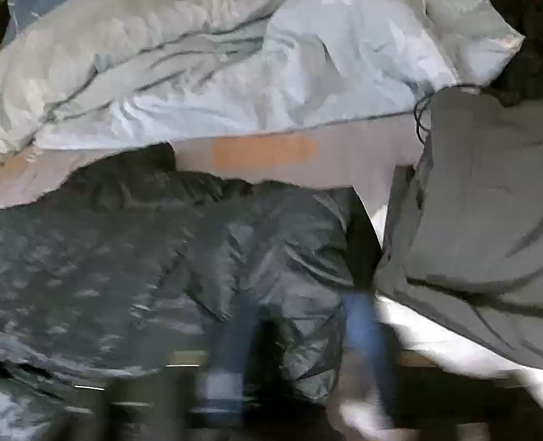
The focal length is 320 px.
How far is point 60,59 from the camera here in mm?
488

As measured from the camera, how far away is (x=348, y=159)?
13.35 inches

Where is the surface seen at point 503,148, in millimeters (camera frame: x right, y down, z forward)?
(153, -48, 171)

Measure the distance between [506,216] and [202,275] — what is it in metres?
0.177

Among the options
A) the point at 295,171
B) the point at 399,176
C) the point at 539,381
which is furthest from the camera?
the point at 295,171

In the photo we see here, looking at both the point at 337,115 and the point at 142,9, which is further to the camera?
the point at 142,9

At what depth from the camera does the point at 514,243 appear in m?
0.138

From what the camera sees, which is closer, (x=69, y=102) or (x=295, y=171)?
(x=295, y=171)

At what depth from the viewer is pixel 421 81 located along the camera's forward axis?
14.24 inches

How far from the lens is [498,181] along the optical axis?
159 millimetres

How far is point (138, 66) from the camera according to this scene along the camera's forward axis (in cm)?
50.7

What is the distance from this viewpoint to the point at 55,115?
20.80 inches

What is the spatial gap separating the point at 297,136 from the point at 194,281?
0.837ft

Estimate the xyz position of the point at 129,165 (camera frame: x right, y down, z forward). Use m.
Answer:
(-0.155, -0.058, 0.324)

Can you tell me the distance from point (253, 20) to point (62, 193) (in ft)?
1.494

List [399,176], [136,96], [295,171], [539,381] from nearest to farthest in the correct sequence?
[539,381], [399,176], [295,171], [136,96]

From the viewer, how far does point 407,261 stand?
0.559 feet

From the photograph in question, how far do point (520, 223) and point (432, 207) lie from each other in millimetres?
54

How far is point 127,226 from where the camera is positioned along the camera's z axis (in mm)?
236

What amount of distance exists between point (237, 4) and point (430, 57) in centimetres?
36.7

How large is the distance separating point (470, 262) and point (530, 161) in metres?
0.087

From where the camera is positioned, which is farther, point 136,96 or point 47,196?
point 136,96

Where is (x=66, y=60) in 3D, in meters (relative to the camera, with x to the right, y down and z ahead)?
(-0.414, -0.306, 0.486)
